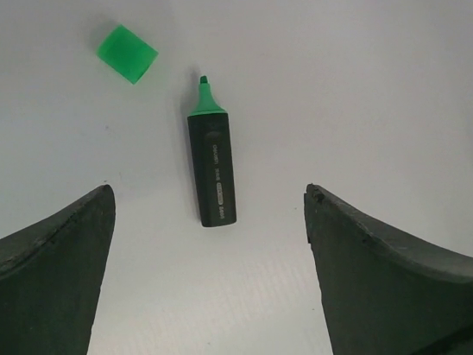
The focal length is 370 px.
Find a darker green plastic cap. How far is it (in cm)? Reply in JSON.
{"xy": [126, 53], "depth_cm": 23.5}
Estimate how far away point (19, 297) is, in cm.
7.6
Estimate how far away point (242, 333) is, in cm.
25.0
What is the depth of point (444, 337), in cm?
6.1
